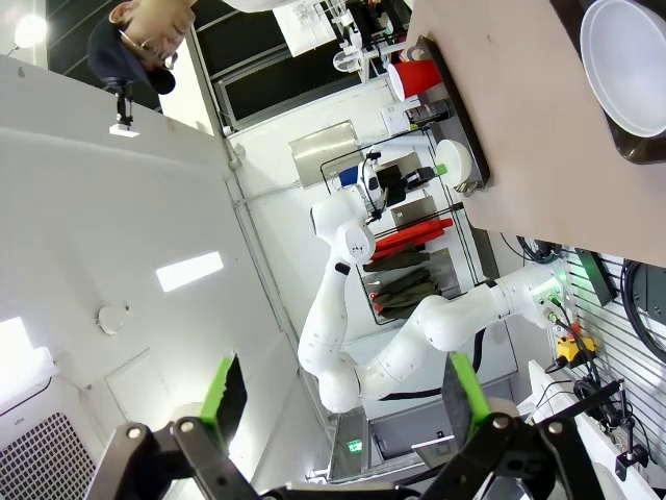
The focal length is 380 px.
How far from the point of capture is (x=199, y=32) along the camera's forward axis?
3648 mm

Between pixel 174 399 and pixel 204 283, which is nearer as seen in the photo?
pixel 174 399

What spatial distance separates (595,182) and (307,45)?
2.471 metres

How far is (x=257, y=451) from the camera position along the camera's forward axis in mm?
2729

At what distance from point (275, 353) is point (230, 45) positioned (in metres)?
3.474

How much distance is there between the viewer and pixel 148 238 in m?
2.303

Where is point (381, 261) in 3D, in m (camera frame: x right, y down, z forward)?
(0.509, 0.044, 4.479)

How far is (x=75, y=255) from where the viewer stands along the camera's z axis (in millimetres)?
1586

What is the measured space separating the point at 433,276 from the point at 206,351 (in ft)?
9.587

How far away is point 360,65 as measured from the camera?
2777 millimetres

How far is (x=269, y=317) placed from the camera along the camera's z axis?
4036mm

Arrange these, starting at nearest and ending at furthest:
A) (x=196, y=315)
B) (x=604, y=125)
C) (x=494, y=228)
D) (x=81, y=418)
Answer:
(x=604, y=125) → (x=494, y=228) → (x=81, y=418) → (x=196, y=315)

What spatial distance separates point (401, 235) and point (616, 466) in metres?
3.818

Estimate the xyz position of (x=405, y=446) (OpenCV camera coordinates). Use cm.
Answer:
(93.4, 263.5, 479.0)

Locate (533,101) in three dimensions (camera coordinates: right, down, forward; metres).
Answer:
(0.283, -0.228, 0.466)

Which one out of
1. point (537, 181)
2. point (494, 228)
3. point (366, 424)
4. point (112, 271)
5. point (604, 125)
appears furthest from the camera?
point (366, 424)

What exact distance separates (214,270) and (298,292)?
5.163ft

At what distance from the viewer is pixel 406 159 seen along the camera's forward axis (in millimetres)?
4127

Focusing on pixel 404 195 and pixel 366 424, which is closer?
pixel 404 195

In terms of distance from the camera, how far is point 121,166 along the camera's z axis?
2.169m

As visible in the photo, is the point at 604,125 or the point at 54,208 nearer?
the point at 604,125

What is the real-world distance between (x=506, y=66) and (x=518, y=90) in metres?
0.045

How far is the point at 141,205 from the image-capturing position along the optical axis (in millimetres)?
2307
